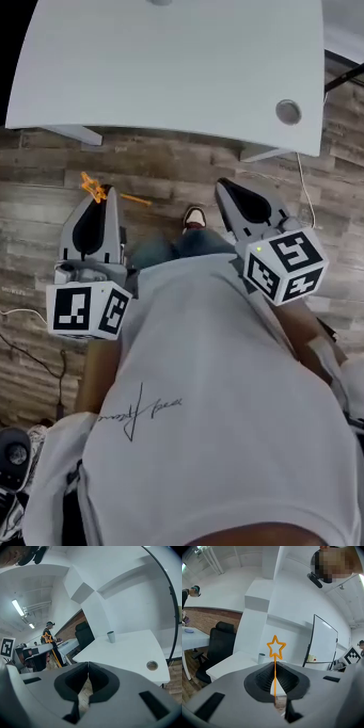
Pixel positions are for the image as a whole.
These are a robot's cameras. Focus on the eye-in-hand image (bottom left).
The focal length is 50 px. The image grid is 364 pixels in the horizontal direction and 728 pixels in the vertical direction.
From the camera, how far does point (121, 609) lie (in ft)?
2.33

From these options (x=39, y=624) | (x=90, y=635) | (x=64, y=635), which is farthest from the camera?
(x=39, y=624)

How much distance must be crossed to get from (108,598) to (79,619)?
947 millimetres

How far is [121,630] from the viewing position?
2.815 ft

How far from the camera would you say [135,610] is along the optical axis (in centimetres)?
59.1

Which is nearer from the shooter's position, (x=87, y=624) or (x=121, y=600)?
(x=121, y=600)

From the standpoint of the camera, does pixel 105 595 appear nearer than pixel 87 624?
Yes

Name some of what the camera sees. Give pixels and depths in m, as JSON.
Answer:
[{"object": "small tapered cup", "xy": [111, 637], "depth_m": 0.547}]

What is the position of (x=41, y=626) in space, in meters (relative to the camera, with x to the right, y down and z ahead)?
(-4.854, -1.055, 4.005)

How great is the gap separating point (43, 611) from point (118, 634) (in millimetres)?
4378

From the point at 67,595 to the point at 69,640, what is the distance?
5.262 feet

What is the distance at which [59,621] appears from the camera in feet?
6.91

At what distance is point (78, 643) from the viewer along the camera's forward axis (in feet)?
5.00

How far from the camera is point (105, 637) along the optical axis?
2.685 feet

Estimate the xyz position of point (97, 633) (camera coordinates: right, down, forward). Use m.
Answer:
(0.116, -0.056, 0.991)

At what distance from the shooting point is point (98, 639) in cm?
85.0

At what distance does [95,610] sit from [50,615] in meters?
3.32

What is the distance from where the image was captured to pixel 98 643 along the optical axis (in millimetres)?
701
